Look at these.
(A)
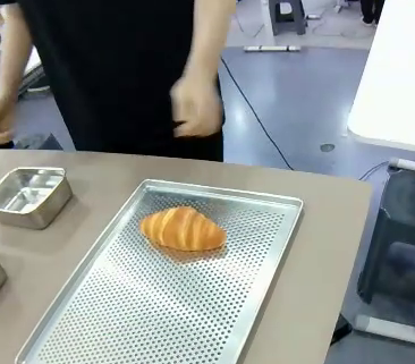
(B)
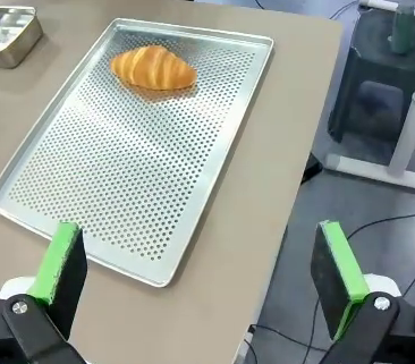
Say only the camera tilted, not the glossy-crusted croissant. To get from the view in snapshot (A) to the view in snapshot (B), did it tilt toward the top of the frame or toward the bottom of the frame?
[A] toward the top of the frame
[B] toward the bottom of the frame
[B]
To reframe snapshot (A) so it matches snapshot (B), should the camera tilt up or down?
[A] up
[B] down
[B]
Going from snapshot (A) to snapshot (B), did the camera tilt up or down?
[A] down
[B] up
[A]
